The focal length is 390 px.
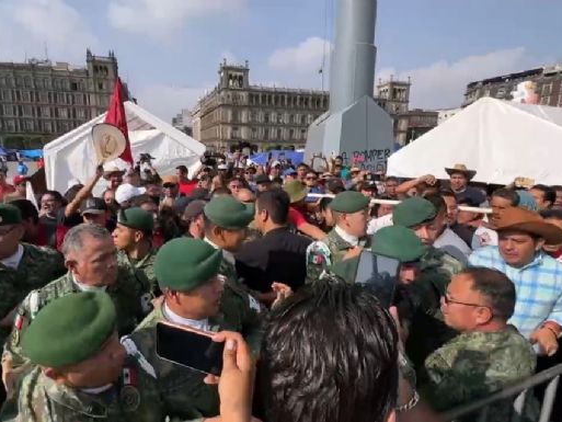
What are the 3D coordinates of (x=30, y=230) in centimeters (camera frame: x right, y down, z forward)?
(-247, 19, 359)

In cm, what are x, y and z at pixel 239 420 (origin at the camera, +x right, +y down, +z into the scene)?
(-11, 52, 96)

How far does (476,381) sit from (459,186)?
474 cm

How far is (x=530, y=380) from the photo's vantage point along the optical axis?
1.74 m

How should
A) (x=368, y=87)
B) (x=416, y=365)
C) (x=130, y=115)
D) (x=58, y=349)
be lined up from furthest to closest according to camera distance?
(x=368, y=87)
(x=130, y=115)
(x=416, y=365)
(x=58, y=349)

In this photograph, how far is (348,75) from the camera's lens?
51.0 feet

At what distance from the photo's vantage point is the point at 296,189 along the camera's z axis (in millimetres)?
5098

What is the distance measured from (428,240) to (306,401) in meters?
2.49

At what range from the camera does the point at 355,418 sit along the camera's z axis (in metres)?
0.93

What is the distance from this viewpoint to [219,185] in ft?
20.4

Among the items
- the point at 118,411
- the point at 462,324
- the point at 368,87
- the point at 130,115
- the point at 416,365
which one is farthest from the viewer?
the point at 368,87

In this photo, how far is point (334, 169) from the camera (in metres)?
10.9

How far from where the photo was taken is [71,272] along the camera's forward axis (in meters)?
2.14

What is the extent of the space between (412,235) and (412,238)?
1.1 inches

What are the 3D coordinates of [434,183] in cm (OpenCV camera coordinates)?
(216, -39, 567)

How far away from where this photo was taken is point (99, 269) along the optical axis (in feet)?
6.89

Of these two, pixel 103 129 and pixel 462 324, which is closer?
pixel 462 324

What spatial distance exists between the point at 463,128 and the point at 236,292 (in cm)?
660

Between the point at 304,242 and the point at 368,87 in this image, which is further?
the point at 368,87

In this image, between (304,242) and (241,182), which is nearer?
(304,242)

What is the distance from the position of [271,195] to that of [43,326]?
2.10m

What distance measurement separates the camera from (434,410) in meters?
1.62

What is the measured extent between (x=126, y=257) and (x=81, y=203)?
1926 mm
